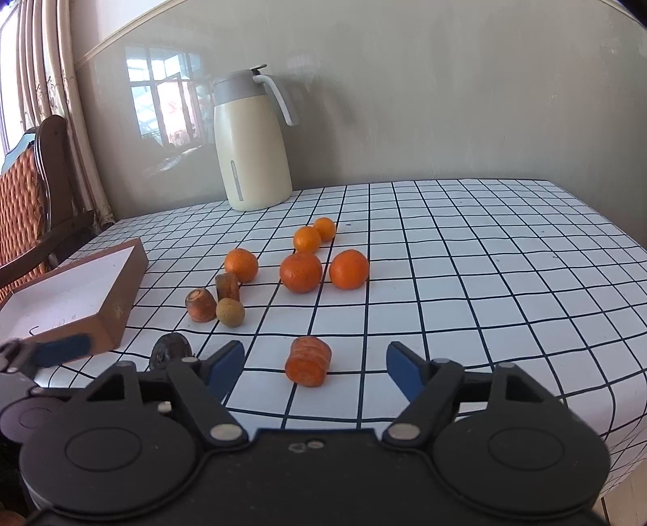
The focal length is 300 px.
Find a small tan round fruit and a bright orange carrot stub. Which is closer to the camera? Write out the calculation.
Small tan round fruit: at (230, 311), depth ≈ 26.4 cm
Bright orange carrot stub: at (308, 360), depth ≈ 19.6 cm
Comparison: 19.6 < 26.4
Closer: bright orange carrot stub
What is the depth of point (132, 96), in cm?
59.3
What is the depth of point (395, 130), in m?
0.57
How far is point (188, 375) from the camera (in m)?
0.08
